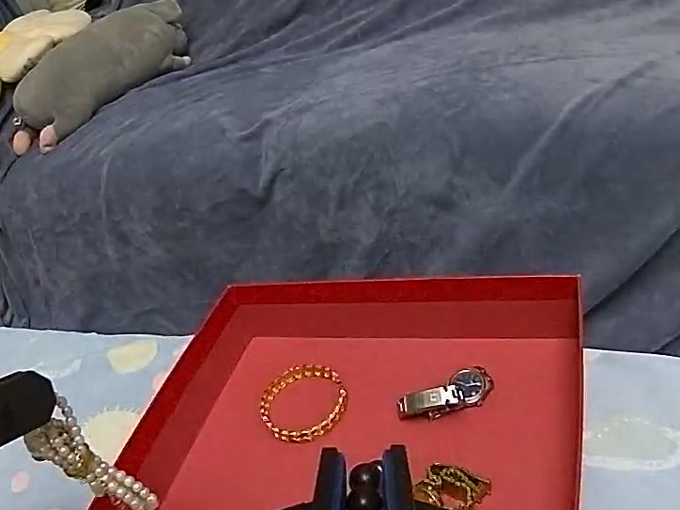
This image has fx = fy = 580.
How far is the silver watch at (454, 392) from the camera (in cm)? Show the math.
True size ≈ 5.6 cm
Endpoints: (398, 409), (491, 381)
Size in the image = √((491 - 398)² + (409 - 381)²) = 97 px
Depth = focal length · true size / size in the image = 580 · 5.6 / 97 = 33.5 cm
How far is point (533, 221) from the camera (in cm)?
70.8
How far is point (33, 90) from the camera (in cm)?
98.9
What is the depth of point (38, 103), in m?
0.994
